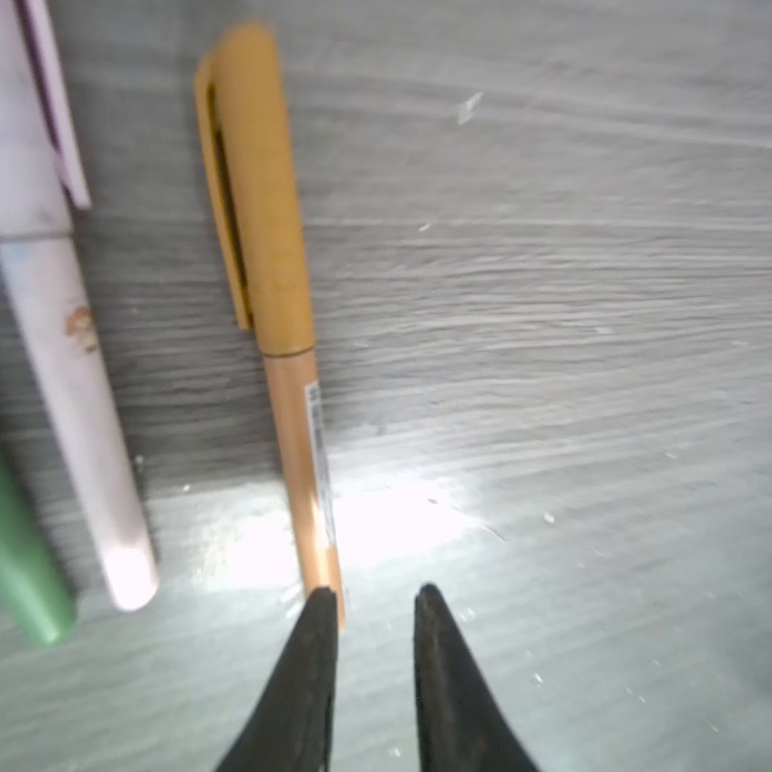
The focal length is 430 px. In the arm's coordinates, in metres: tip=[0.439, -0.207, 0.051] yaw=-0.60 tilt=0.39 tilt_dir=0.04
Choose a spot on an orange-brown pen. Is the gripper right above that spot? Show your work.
Orange-brown pen: at (300, 435)
Where the gripper would land: (339, 548)
Offset right in the image ≈ -0.010 m
Offset up in the image ≈ 0.033 m
Image right, in the arm's axes = (cos(yaw), sin(yaw)) = (cos(-0.60), sin(-0.60)) = (0.825, -0.565)
Image up, in the arm's axes = (-sin(yaw), cos(yaw)) = (0.565, 0.825)
Move = offset right * image right + offset up * image up = -0.010 * (0.825, -0.565) + 0.033 * (0.565, 0.825) = (0.010, 0.033) m
Goal = tip + move = (0.439, -0.207) + (0.010, 0.033) = (0.449, -0.174) m
Length of the move = sqrt(0.010^2 + 0.033^2) = 0.034 m
Lined up (within 0.02 m)? 0.034 >= 0.02, so no
